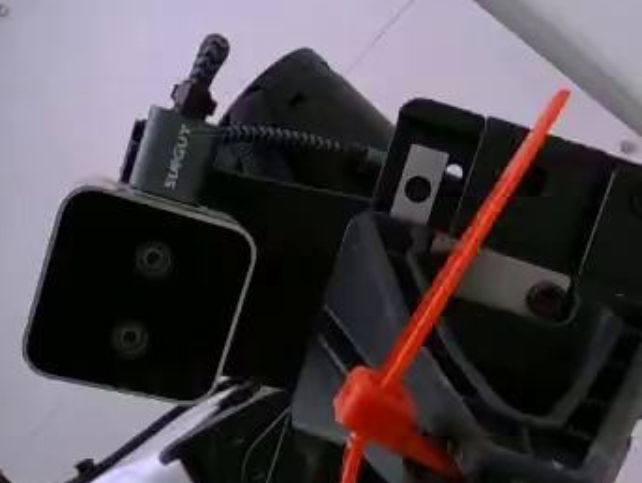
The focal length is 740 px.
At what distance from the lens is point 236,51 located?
86.1 cm

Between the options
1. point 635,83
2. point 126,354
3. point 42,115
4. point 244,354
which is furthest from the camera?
point 42,115

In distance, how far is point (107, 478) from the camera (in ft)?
0.917

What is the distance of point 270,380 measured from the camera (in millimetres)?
185

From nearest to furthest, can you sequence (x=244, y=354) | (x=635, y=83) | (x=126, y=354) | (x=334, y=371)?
(x=334, y=371), (x=126, y=354), (x=244, y=354), (x=635, y=83)

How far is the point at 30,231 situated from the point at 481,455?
84.8 cm

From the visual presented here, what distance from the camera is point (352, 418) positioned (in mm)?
92

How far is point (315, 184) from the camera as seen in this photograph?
22.8 centimetres

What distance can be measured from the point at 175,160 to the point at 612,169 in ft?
0.312

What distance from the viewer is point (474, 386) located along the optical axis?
0.101 meters

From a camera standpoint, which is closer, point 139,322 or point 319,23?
point 139,322

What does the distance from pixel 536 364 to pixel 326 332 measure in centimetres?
4.3

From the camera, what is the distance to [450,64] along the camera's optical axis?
84.8cm

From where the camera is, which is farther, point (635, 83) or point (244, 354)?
point (635, 83)

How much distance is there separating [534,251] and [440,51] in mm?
734

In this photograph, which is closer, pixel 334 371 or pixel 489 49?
pixel 334 371

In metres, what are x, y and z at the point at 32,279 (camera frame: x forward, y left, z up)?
(0.848, 0.330, -0.044)

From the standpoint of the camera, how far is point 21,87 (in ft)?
2.862

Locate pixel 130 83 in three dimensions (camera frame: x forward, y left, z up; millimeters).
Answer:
(865, 221, 183)

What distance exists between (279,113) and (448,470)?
0.163 metres

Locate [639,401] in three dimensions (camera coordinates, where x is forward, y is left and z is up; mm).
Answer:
(118, -52, -26)

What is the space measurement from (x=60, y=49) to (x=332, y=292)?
2.680ft

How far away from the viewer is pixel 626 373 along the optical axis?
0.395ft
